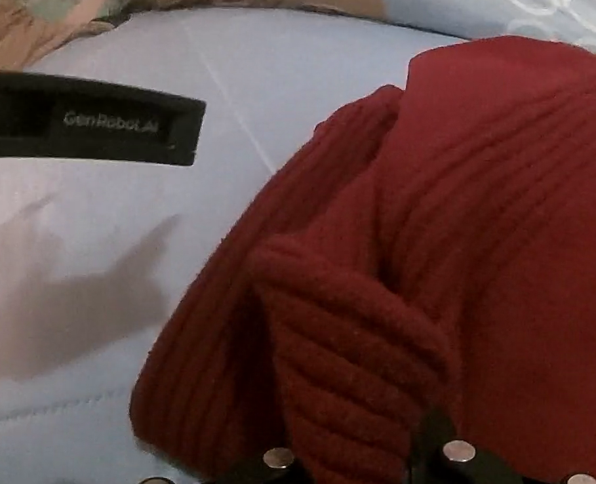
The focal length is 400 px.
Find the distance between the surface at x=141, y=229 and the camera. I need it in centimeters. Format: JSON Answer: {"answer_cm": 21.4}
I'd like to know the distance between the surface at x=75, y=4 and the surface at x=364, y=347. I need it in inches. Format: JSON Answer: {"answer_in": 41.4}
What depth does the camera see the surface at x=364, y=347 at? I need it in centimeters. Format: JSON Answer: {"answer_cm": 7.8}
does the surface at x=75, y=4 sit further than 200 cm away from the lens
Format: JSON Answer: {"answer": false}
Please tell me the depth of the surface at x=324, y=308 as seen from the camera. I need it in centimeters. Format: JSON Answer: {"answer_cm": 8.2}
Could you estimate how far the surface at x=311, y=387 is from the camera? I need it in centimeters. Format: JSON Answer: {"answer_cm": 7.8}
